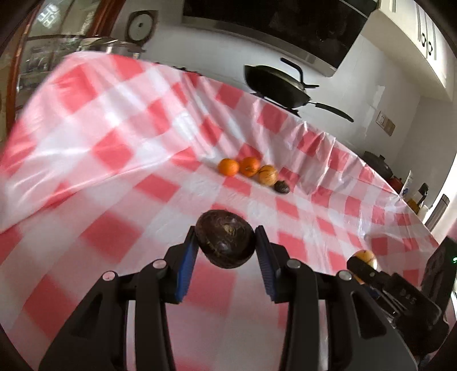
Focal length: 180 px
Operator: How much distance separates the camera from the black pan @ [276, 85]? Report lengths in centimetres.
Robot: The depth is 53.9 centimetres.
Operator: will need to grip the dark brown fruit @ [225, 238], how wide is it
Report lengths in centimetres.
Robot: I'd say 3.6 centimetres.
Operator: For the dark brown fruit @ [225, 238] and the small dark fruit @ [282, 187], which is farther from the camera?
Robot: The small dark fruit is the farther one.
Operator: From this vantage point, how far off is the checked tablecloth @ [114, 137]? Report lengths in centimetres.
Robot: I'd estimate 21.0 centimetres.
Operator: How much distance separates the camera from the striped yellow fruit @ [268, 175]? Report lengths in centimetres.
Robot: 37.6 centimetres from the camera.
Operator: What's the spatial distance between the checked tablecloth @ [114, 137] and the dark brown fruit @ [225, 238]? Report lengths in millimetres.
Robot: approx 219 millimetres
